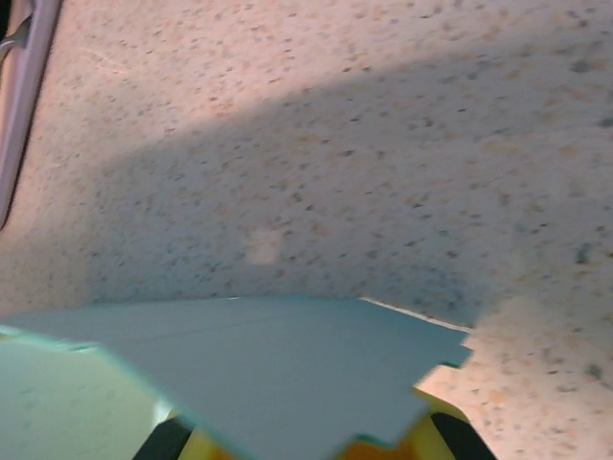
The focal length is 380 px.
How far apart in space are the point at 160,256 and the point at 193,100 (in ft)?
0.277

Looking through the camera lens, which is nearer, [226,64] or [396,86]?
[396,86]

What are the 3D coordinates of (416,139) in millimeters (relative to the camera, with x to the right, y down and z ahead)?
(37, -32, 129)

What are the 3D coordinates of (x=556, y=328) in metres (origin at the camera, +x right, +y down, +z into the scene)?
(0.071, 0.027, 0.106)

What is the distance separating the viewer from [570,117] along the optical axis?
0.344ft

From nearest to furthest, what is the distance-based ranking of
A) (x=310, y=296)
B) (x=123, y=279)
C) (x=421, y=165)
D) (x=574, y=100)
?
(x=574, y=100), (x=421, y=165), (x=310, y=296), (x=123, y=279)

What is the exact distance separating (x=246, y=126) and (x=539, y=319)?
0.445ft

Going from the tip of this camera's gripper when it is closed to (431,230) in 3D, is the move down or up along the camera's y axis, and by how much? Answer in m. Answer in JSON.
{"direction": "up", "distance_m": 0.036}

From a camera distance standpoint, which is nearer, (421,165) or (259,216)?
(421,165)

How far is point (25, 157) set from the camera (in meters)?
0.298

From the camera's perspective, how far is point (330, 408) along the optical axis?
0.209ft

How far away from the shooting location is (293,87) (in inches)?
6.16

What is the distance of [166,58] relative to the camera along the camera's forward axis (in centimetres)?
20.3

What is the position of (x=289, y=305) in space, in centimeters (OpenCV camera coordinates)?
(-0.7, 2.6, 13.6)

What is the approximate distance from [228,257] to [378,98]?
96 mm

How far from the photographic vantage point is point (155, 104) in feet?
0.679

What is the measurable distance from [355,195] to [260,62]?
7.8 cm

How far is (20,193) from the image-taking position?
0.992ft

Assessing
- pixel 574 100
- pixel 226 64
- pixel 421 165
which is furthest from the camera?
pixel 226 64

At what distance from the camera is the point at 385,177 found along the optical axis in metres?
0.135

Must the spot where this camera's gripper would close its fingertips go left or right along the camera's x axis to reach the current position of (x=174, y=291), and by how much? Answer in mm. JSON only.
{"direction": "left", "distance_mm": 71}

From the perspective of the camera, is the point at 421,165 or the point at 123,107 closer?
the point at 421,165

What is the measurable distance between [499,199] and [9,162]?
0.342 m

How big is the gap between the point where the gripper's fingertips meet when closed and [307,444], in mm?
38

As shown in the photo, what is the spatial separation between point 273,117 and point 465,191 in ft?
0.283

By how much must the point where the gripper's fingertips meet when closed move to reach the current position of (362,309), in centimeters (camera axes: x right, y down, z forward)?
(1.7, -0.9, 3.6)

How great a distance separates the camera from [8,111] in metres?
0.302
